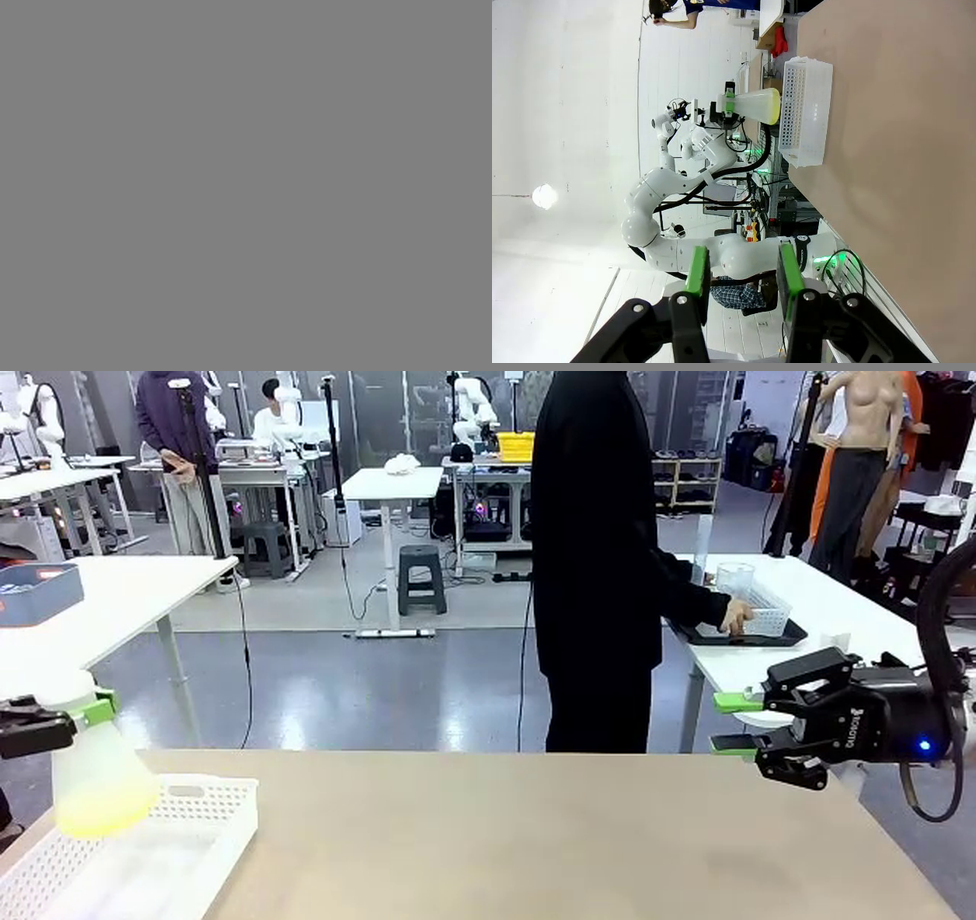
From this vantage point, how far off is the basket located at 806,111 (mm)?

674mm

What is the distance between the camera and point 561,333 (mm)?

2525mm

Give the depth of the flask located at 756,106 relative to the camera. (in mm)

760mm

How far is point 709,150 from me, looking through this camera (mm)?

922mm

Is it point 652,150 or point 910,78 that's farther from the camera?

point 652,150

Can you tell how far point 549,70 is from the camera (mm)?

3910mm

